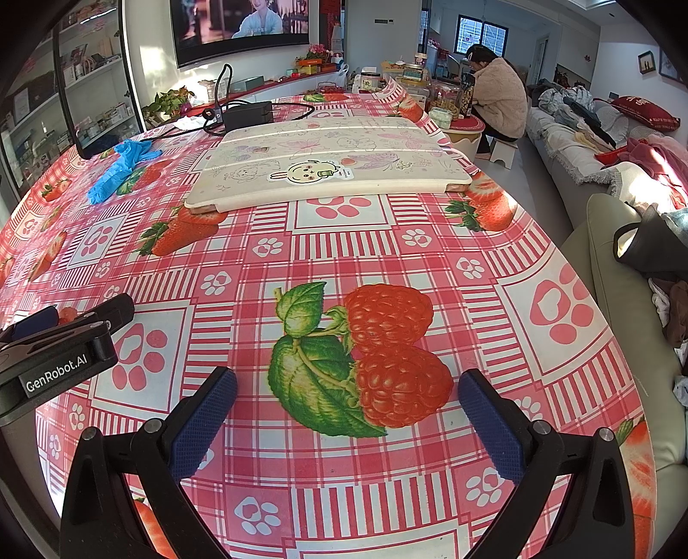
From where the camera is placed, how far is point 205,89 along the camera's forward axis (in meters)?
1.43

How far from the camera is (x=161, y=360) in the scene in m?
0.11

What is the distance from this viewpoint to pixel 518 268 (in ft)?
0.47

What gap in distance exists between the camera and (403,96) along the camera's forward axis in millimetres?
338

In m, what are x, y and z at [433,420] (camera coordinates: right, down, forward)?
(0.037, 0.054, 0.100)

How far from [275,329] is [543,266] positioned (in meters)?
0.16

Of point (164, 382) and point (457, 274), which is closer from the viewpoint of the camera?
point (164, 382)

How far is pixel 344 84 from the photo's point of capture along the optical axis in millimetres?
2524

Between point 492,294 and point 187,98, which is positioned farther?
point 187,98

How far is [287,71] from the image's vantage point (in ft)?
7.02

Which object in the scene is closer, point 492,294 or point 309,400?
point 309,400

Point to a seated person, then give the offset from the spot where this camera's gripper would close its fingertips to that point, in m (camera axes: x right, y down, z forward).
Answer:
(495, 95), offset (0.914, -1.269, 0.974)

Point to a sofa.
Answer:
[624, 267]

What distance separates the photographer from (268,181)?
18.8 cm

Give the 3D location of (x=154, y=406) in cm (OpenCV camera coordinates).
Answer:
(-9.5, 5.6, 9.7)

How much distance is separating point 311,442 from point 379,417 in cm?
3.0

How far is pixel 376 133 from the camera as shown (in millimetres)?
255

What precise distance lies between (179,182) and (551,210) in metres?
1.75

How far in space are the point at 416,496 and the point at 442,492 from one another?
0.01 meters
